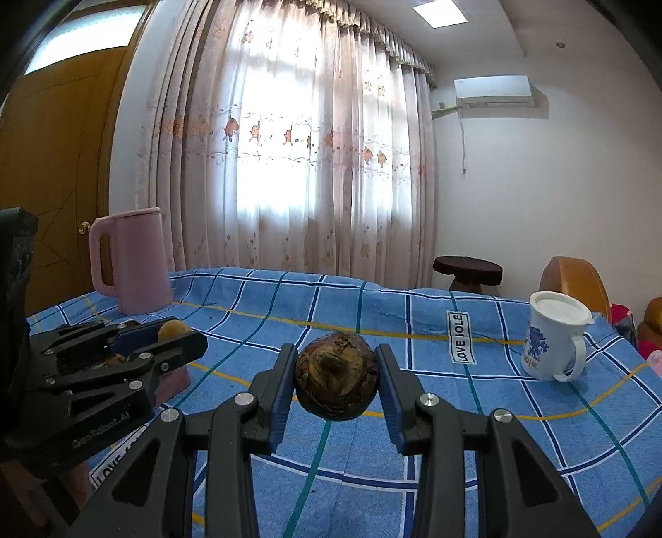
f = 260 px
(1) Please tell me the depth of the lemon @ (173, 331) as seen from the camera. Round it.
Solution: approximately 14 centimetres
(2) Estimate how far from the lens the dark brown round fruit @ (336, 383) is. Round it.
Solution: approximately 10 centimetres
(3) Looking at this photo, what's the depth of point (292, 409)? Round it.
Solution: approximately 23 centimetres
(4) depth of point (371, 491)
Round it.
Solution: approximately 14 centimetres
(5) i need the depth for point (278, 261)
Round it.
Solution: approximately 137 centimetres
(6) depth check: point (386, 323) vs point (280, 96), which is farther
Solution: point (280, 96)
